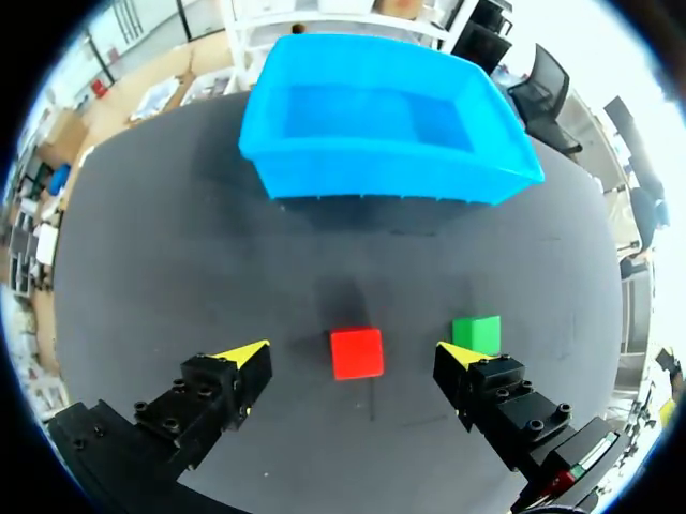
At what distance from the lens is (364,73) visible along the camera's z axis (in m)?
0.184

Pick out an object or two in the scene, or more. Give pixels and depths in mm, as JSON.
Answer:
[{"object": "green cube", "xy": [477, 333], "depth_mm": 141}, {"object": "red cube", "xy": [356, 351], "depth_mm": 128}]

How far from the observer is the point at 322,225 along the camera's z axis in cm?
17.0

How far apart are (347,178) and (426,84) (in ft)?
0.598

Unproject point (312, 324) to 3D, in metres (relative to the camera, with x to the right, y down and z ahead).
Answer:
(-0.029, 0.045, 0.155)

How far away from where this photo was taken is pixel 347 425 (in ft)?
0.467

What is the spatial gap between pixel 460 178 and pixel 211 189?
0.205 m

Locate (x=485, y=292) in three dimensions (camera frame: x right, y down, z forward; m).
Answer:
(0.120, 0.028, 0.180)

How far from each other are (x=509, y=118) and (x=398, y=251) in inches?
6.94

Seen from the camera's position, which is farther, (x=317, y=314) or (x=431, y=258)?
(x=431, y=258)

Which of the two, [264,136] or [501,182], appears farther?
[501,182]

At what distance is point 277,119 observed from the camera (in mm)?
153

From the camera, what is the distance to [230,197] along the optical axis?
164 millimetres

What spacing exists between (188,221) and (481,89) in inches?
12.83

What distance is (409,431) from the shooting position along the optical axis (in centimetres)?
14.7

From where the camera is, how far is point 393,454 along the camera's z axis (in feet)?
0.462

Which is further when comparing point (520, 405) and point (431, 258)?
point (431, 258)

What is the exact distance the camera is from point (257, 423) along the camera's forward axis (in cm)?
13.2
